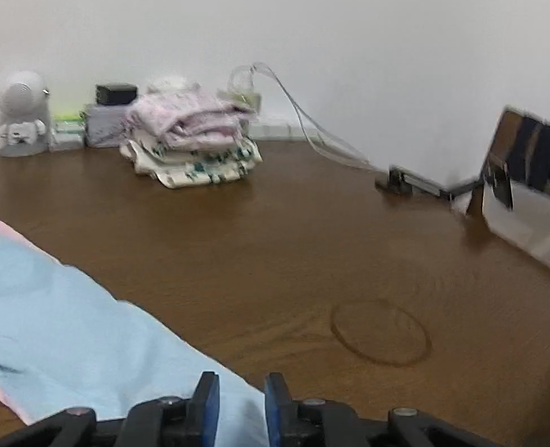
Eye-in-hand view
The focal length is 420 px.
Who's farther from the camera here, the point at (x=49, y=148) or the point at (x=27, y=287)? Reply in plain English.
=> Farther: the point at (x=49, y=148)
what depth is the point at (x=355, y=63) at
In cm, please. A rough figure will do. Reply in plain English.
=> Somewhere near 89 centimeters.
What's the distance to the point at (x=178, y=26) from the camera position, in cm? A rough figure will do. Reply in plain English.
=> 67 centimeters from the camera.
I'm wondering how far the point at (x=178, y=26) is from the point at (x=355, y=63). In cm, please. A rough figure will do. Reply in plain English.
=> Estimated: 41 centimeters.
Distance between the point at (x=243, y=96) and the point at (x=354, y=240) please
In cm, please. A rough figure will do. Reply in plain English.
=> About 40 centimeters apart.
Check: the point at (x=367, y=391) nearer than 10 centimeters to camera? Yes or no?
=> No.
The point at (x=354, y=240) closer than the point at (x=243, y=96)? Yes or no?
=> Yes.
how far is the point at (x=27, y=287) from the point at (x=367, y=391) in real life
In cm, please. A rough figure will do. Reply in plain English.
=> Around 24 centimeters.
